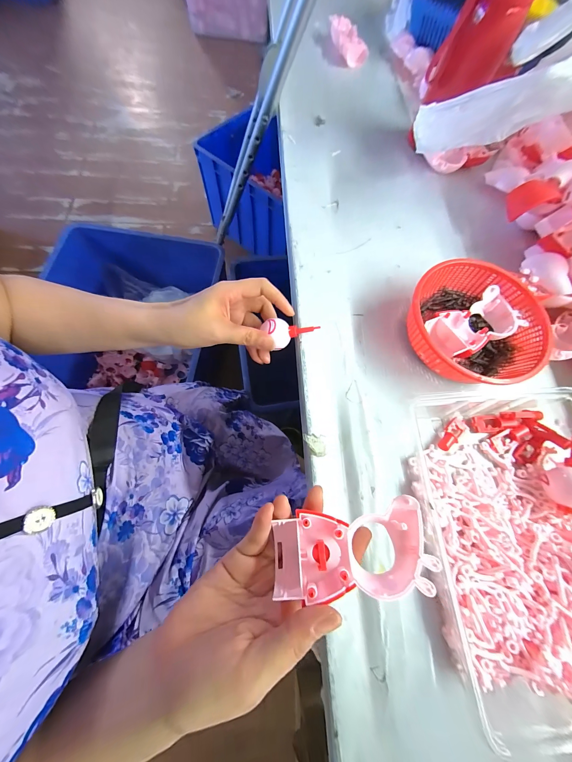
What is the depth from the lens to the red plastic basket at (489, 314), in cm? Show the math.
Opposite edges: (406, 323), (550, 323)
Physical span across the line of sight ≈ 15.2 cm
Apparent span = 550 - 406 = 144 px
Focal length ≈ 260 px
Distance = focal length · physical span / apparent span = 260 · 15.2 / 144 = 27.4 cm
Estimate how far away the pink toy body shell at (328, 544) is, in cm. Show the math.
Opposite edges: (274, 579), (441, 565)
Physical span across the line of sight ≈ 11.2 cm
Apparent span = √((441 - 274)² + (579 - 565)²) = 168 px
Distance = focal length · physical span / apparent span = 260 · 11.2 / 168 = 17.3 cm
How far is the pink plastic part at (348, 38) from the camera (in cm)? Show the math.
Opposite edges: (332, 15), (360, 66)
Physical span across the line of sight ≈ 10.5 cm
Apparent span = √((360 - 332)² + (66 - 15)²) = 58 px
Distance = focal length · physical span / apparent span = 260 · 10.5 / 58 = 47.1 cm
